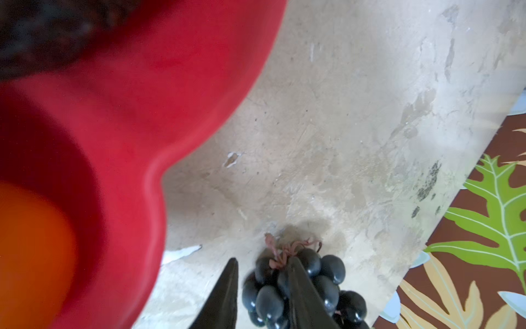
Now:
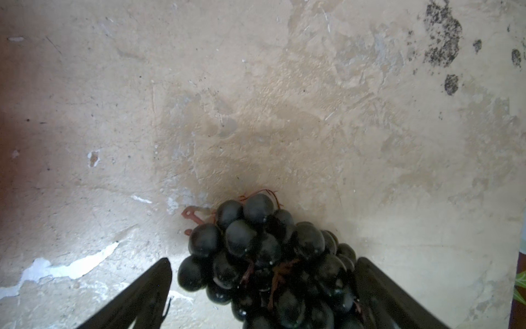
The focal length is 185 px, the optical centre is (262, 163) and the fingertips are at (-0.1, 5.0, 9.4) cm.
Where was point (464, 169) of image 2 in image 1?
[392, 261]
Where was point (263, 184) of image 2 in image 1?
[316, 235]
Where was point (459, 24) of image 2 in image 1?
[436, 181]
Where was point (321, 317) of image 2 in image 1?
out of view
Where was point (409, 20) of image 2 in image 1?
[426, 166]
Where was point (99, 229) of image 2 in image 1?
[192, 228]
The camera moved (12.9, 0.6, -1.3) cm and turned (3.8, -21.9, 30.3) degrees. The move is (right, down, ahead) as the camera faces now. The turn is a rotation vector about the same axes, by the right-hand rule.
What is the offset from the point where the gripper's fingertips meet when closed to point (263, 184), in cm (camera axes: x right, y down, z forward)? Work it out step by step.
Same point in image 1: (316, 235)
Lens distortion: small
Corrected for the turn = (316, 235) rotated by (-3.8, 21.9, -30.3) degrees = (453, 200)
Shift in x = 453 − 263 = 190 px
Pixels from centre = 453 − 262 = 191 px
Depth = (focal length × move right − pixels from centre × move ahead) / shift = (185 × 12.9 − 191 × (-1.3)) / 190 = (2386.5 − (-248.3)) / 190 = 2634.8 / 190 = 13.9 cm
Right of the camera = (x − centre x) × depth / focal length = (263 − 262) × 13.9 / 185 = 0.1 cm
Down from the camera = (y − centre y) × depth / focal length = (184 − 163) × 13.9 / 185 = 1.6 cm
Offset = (right, down, depth) − fingertips = (0.1, 1.6, 13.9) − (-0.1, 5.0, 9.4) = (0.2, -3.4, 4.5) cm
Is that point where the fingertips would close? no
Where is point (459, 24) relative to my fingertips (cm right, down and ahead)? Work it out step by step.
Same point in image 1: (436, 181)
Lens distortion: small
Corrected for the turn = (436, 181) rotated by (-3.8, 21.9, -30.3) degrees = (626, 30)
Shift in x = 626 − 459 = 167 px
Pixels from centre = 626 − 262 = 364 px
Depth = (focal length × move right − pixels from centre × move ahead) / shift = (185 × 12.9 − 364 × (-1.3)) / 167 = (2386.5 − (-473.2)) / 167 = 2859.7 / 167 = 17.1 cm
Right of the camera ≈ 18.3 cm
Down from the camera ≈ -12.0 cm
Offset = (right, down, depth) − fingertips = (18.3, -12.0, 17.1) − (-0.1, 5.0, 9.4) = (18.4, -17.0, 7.7) cm
Is that point where the fingertips would close? no
